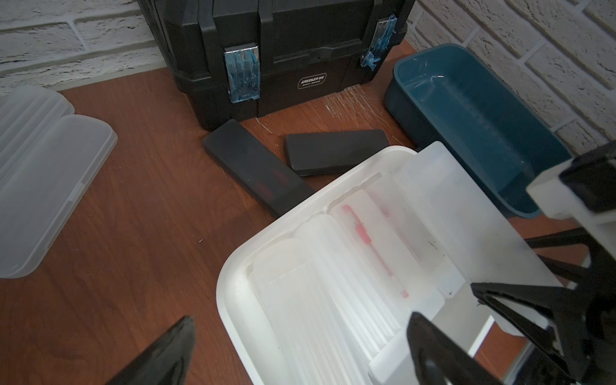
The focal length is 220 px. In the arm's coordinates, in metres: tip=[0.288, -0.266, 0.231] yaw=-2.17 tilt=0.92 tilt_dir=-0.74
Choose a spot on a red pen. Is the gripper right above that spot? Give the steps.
Red pen: pixel (363, 234)
Spot straight below the gripper: (276, 312)
Gap right in the image ≈ 0.134 m
Gap up in the image ≈ 0.104 m
Image right, in the arm's axes = (cos(yaw), sin(yaw)) = (cos(-2.17), sin(-2.17)) = (-0.564, -0.826)
Image up, in the arm's axes = (-sin(yaw), cos(yaw)) = (0.826, -0.564)
Move = gap right × image right + gap up × image up = 0.134 × (-0.564, -0.826) + 0.104 × (0.826, -0.564) = (0.010, -0.169) m
New position = tip + move = (0.288, -0.266) + (0.010, -0.169) = (0.298, -0.435) m
Length of the move = √(0.010² + (-0.169)²) = 0.169 m
Lined up (within 0.02 m)? 0.169 ≥ 0.02, so no
